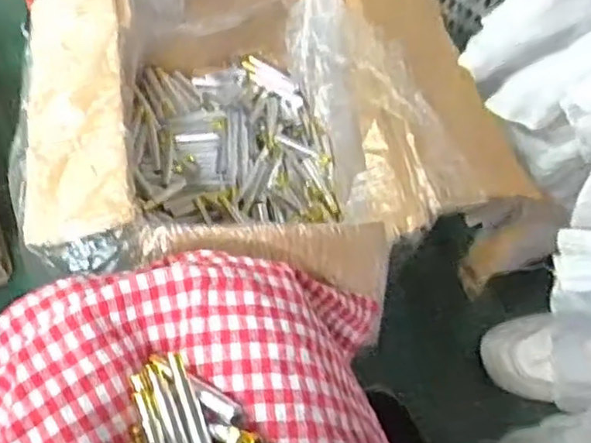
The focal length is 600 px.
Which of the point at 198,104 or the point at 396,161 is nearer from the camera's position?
the point at 396,161

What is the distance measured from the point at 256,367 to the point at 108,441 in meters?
0.121

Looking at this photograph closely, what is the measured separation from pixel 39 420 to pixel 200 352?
129 mm

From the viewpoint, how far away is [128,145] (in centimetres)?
60.3

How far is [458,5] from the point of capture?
1067 mm

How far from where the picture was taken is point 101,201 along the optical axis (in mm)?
571

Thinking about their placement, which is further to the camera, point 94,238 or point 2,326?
point 94,238

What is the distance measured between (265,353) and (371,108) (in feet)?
1.198

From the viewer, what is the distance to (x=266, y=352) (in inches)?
17.86

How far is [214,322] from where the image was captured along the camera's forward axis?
0.456 metres

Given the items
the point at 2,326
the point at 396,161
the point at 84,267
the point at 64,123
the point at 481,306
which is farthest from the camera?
the point at 481,306

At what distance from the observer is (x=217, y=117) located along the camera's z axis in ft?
3.054

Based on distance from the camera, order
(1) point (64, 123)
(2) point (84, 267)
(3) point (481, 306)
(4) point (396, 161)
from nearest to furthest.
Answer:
(2) point (84, 267)
(1) point (64, 123)
(4) point (396, 161)
(3) point (481, 306)

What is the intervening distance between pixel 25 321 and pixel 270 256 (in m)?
0.255

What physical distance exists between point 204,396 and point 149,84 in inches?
23.91

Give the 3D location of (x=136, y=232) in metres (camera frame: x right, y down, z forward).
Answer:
(-0.156, 0.011, 0.566)

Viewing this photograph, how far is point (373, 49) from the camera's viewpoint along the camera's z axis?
0.726m

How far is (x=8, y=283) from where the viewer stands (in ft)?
2.625

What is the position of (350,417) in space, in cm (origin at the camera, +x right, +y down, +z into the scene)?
(3.7, 15.1, 47.3)

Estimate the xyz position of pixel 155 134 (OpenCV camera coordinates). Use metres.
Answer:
(-0.214, -0.129, 0.886)

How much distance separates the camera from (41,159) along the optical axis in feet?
1.978

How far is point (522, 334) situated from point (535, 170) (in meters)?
0.205

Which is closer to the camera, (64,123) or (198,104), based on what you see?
(64,123)
